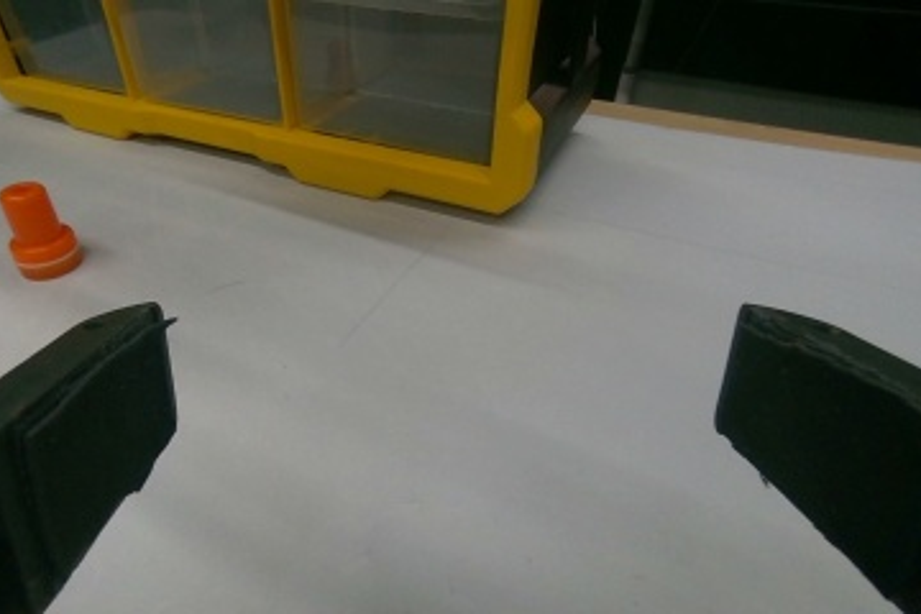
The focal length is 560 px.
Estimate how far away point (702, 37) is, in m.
1.243
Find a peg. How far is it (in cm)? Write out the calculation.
Location: (37, 231)
Opposite edges: (14, 185), (58, 274)
Size in pixels = sqrt((58 - 14)^2 + (274 - 185)^2) = 99 px
True size ≈ 4.0 cm
Distance from the camera = focal length * true size / size in pixels = 560 * 4.0 / 99 = 22.6 cm
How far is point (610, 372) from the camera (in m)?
0.195
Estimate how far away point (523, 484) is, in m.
0.160
